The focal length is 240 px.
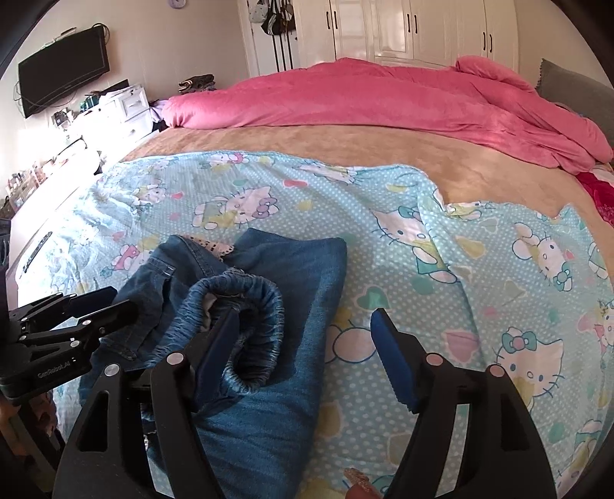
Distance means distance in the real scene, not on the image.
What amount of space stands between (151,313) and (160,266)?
4.3 centimetres

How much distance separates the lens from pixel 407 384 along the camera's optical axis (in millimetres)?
66

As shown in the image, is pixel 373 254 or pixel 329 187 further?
pixel 329 187

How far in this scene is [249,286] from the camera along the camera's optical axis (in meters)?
0.15

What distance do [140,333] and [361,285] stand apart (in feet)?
0.61

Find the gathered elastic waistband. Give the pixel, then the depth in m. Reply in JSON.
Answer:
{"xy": [250, 310], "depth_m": 0.146}

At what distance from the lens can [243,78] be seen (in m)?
2.53

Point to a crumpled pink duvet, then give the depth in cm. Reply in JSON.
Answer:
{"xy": [384, 99], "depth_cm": 48.2}

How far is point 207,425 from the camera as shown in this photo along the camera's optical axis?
116 mm

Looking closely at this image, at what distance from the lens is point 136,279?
0.553 feet

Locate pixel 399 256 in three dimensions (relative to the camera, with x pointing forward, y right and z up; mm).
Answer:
(221, 94, -4)

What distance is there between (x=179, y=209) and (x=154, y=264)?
0.18m

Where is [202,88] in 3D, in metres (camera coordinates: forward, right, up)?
(1.704, -0.982, 1.584)

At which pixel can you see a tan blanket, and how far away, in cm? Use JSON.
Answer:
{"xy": [344, 145], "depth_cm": 42.3}

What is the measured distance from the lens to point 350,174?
0.33 m

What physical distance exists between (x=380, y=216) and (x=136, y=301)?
262 mm

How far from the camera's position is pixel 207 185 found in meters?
0.37

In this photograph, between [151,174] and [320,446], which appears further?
[151,174]

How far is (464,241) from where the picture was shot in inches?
8.76

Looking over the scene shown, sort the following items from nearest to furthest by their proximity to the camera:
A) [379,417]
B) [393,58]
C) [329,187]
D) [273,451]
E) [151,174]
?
[273,451] < [379,417] < [329,187] < [151,174] < [393,58]
